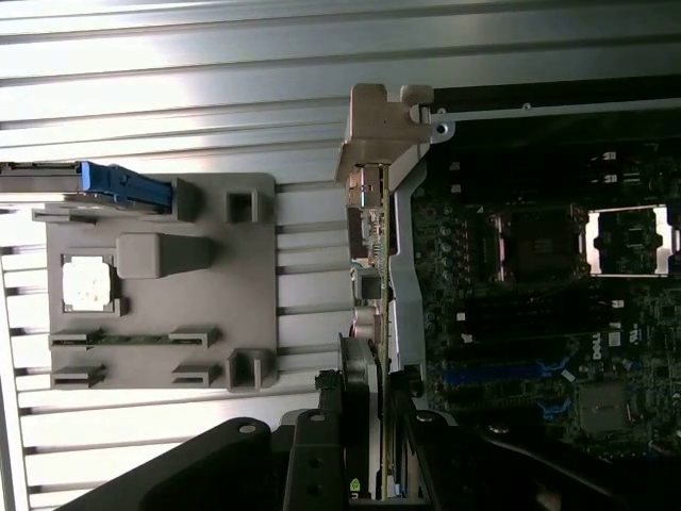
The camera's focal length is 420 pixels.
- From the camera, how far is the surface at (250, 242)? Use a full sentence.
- The distance between the lens and the surface at (250, 242) is 402 millimetres.
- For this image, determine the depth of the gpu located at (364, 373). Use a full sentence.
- The gpu located at (364, 373) appears at a camera distance of 146 millimetres.
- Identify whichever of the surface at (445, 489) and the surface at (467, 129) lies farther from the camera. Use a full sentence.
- Of the surface at (445, 489) and the surface at (467, 129), the more remote from the camera is the surface at (467, 129).
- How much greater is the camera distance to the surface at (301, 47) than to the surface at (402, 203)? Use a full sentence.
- The surface at (301, 47) is farther from the camera than the surface at (402, 203) by 146 millimetres.
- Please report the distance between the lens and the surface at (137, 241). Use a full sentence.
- The picture puts the surface at (137, 241) at a depth of 260 millimetres.
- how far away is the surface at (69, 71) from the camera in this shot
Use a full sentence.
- From where the picture was taken, the surface at (69, 71) is about 401 millimetres away.
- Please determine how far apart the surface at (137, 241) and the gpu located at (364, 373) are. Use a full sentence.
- The segment joining the surface at (137, 241) and the gpu located at (364, 373) has a length of 184 millimetres.
